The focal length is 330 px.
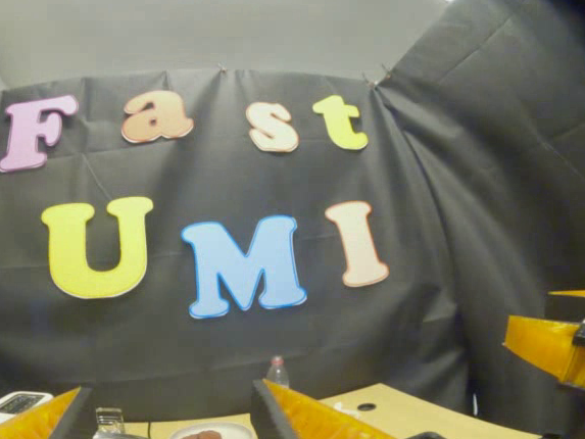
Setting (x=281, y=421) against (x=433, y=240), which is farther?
(x=433, y=240)

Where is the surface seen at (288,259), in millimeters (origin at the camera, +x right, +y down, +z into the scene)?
(-11, 150, 1087)

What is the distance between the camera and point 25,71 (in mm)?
1919

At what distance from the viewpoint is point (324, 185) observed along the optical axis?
4.100 feet

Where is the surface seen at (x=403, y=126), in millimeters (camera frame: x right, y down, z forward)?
(577, -497, 1472)

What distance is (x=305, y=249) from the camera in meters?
1.12

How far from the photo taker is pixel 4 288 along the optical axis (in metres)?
0.68

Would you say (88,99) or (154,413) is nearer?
(154,413)

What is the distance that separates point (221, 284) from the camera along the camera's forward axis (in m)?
0.98

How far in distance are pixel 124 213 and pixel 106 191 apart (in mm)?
120

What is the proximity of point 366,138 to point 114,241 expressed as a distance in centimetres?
115.3

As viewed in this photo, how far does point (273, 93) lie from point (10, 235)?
125.3 cm

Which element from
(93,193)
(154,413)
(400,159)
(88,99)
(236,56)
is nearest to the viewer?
(154,413)

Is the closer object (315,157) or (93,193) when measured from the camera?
(93,193)

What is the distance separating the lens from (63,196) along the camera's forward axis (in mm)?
876

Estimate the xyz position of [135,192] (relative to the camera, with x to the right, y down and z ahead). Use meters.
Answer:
(-0.509, -0.109, 0.980)

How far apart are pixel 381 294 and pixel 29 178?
4.417ft

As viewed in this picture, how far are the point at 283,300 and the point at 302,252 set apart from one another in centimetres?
19.6

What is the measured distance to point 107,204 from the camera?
92.6cm

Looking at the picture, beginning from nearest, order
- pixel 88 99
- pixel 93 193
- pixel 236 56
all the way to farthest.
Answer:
pixel 93 193 < pixel 88 99 < pixel 236 56

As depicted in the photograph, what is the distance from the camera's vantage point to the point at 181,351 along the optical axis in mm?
861

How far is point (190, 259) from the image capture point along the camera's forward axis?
0.96 metres

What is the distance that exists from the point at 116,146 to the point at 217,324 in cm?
79.2
